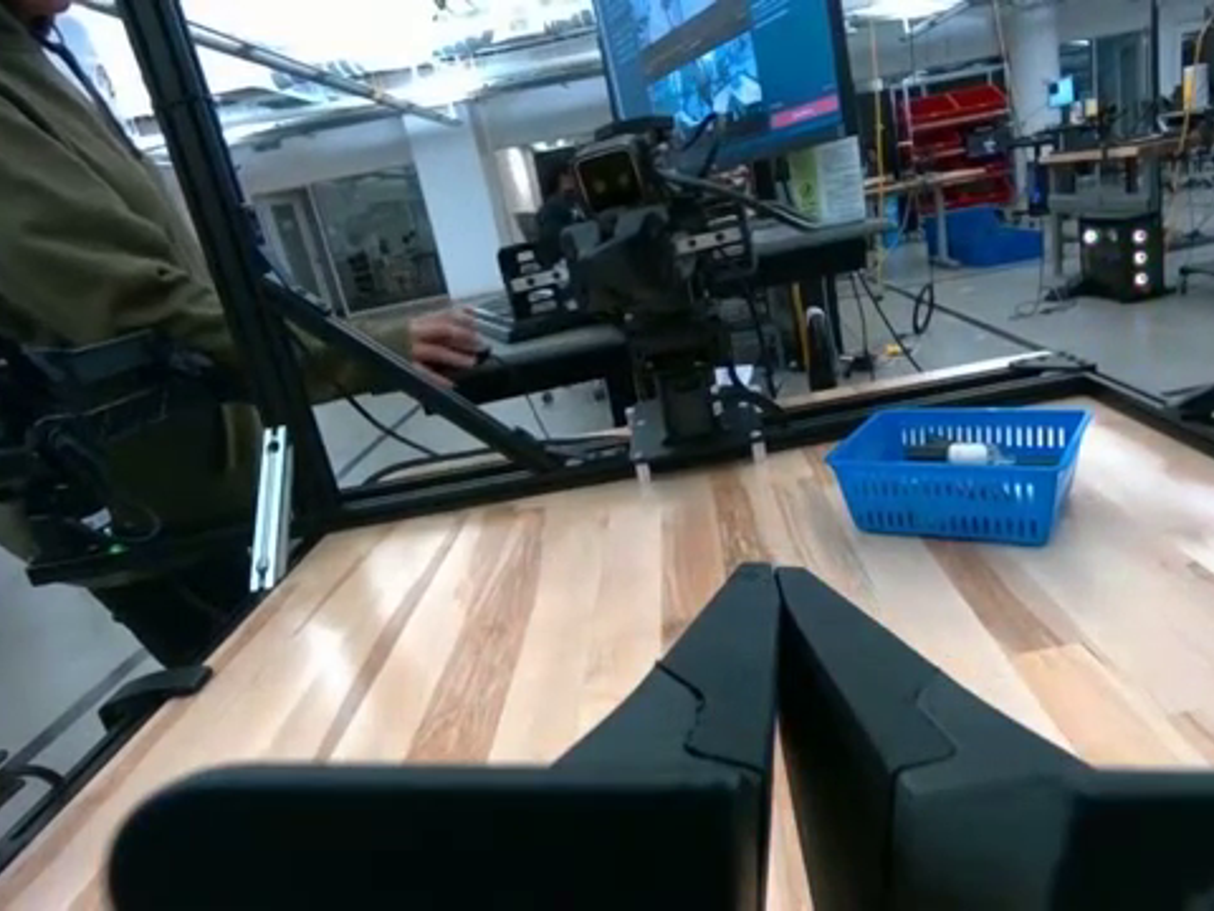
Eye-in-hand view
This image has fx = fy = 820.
The bin less wide than 4 inches? -> Nope.
Find the distance between the person and the camera. -> ~27.3 inches.
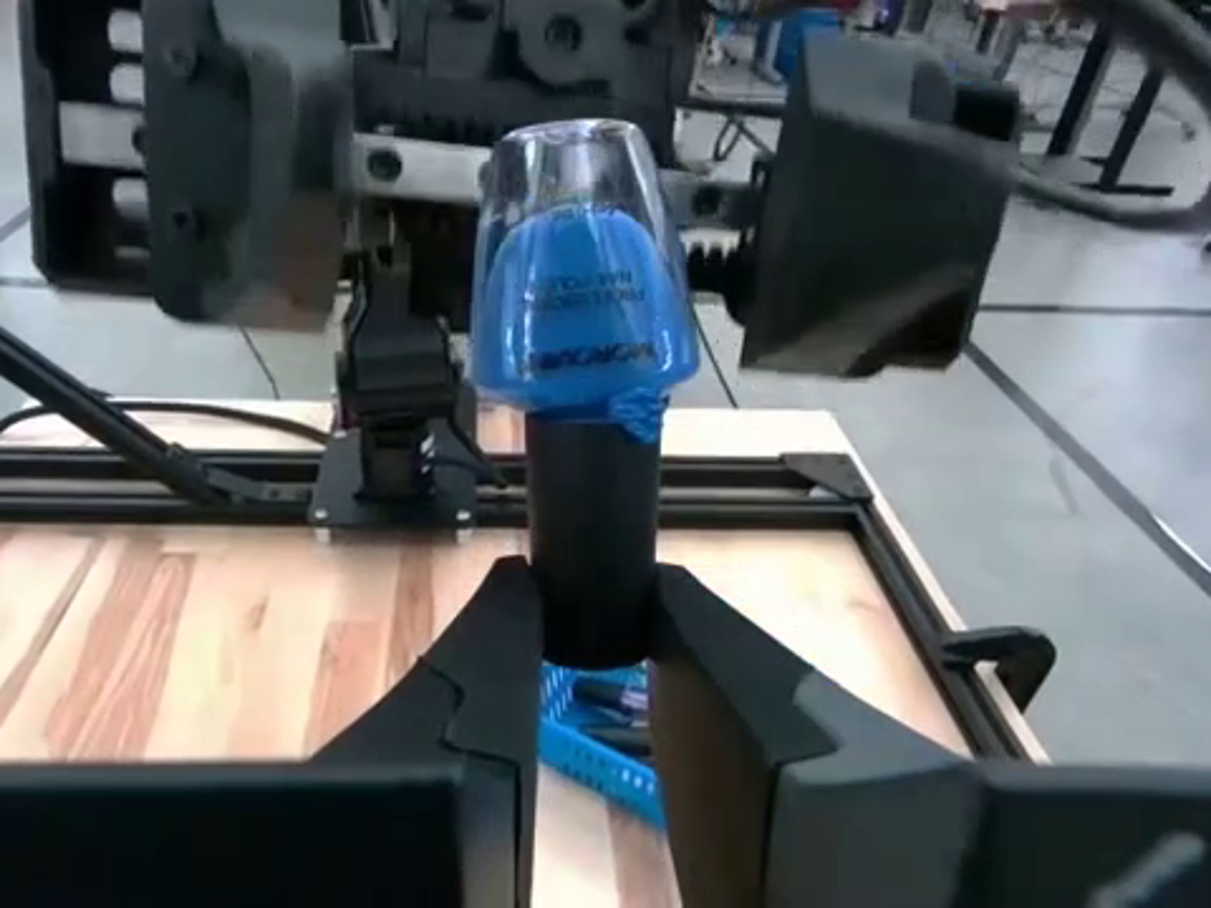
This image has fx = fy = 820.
The blue nail polish bottle less wide than 0.4 inches? -> Nope.
Find the distance between the blue nail polish bottle and the camera. -> ~3.2 inches.
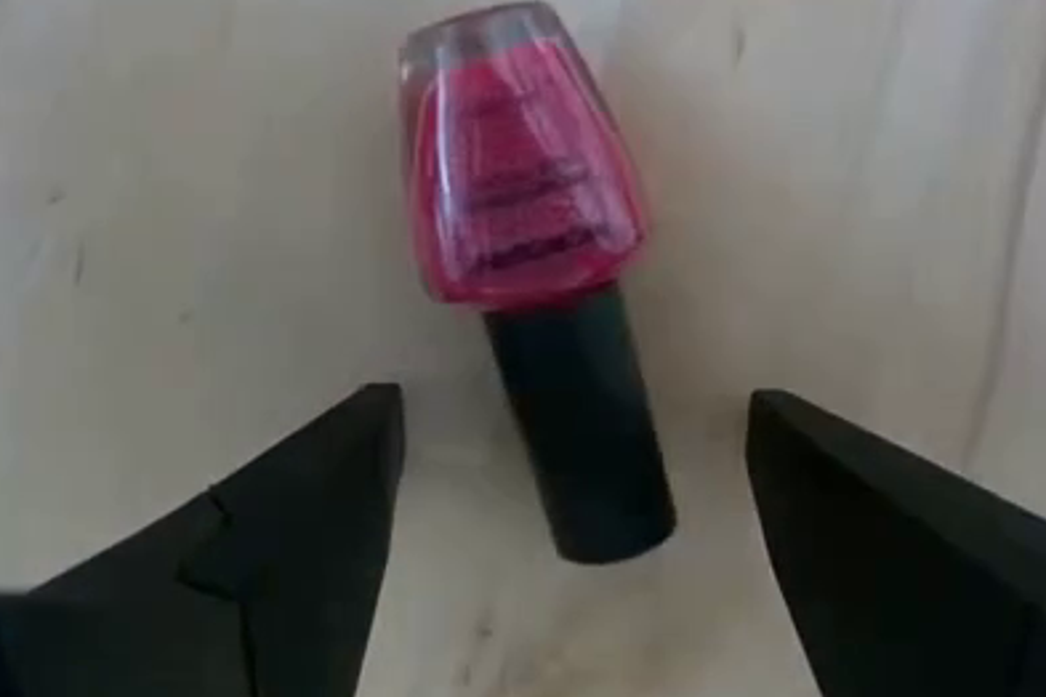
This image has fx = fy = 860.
Find the distance between the black cap and the camera. -> ~3.8 inches.
